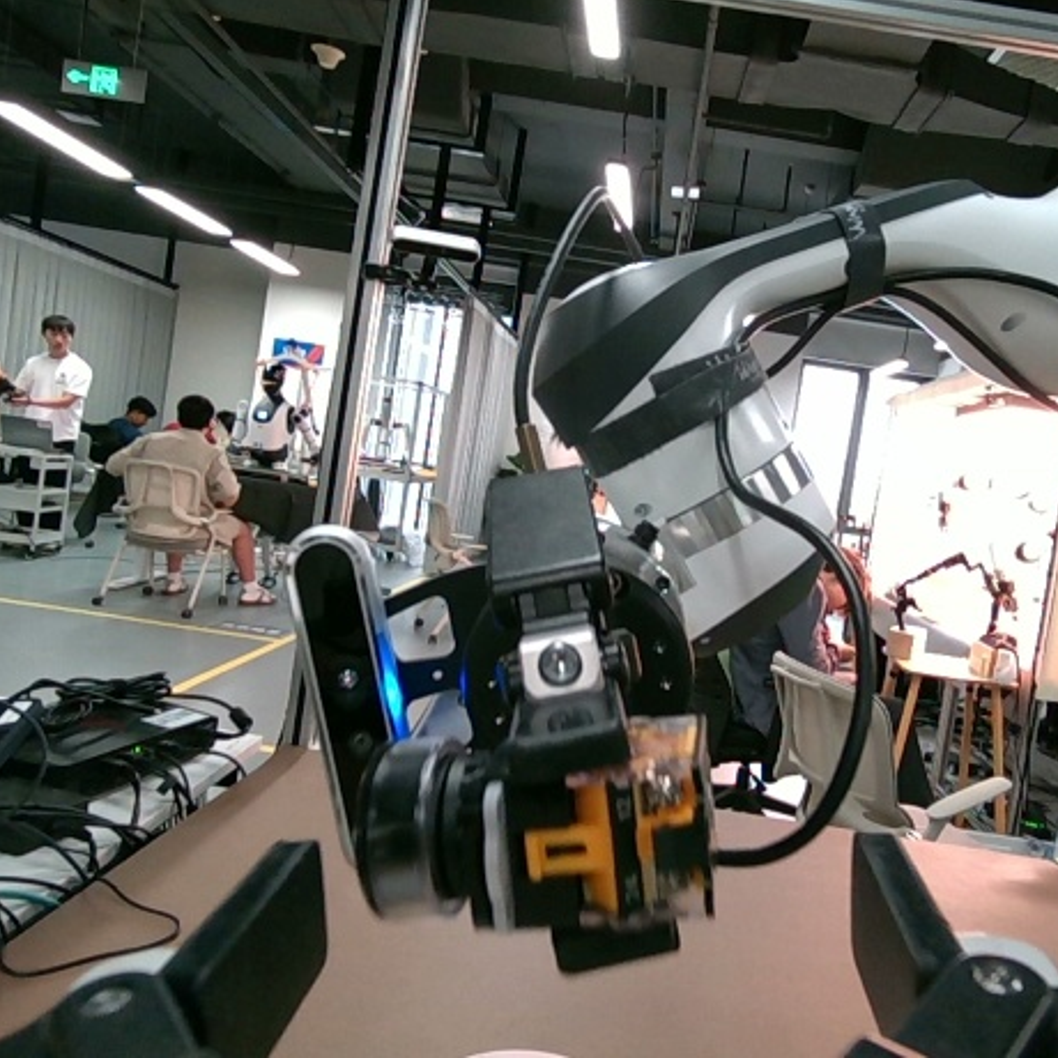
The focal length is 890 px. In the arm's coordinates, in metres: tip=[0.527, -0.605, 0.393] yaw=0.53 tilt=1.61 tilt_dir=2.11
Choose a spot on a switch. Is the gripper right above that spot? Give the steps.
Switch: pixel (596, 840)
Where the gripper would land: below the picture
Offset right in the picture ~ 0.000 m
Offset up in the picture ~ 0.053 m
Picture right, in the arm's axes = (cos(yaw), sin(yaw)) = (cos(0.53), sin(0.53)) = (0.863, 0.506)
Picture up, in the arm's axes = (-sin(yaw), cos(yaw)) = (-0.506, 0.863)
Move = offset right * picture right + offset up * picture up = 0.000 * (0.863, 0.506) + 0.053 * (-0.506, 0.863) = (-0.027, 0.046) m
Target = tip + move = (0.527, -0.605) + (-0.027, 0.046) = (0.500, -0.559) m
Distance to move = sqrt((-0.027)**2 + 0.046**2) = 0.053 m
Lined up (within 0.02 m)? 0.053 >= 0.02, so no
